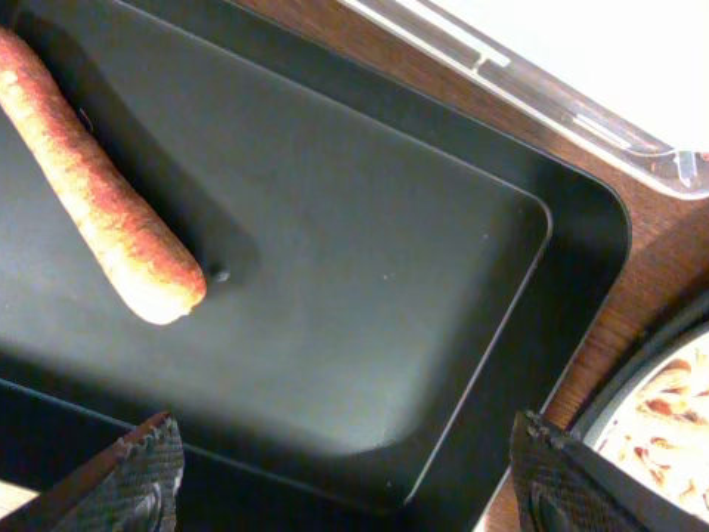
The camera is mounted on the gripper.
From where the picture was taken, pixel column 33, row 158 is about 189 mm away.
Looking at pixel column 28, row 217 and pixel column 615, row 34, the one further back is pixel column 28, row 217.
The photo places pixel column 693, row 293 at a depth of 224 mm.
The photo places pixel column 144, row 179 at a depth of 194 mm.
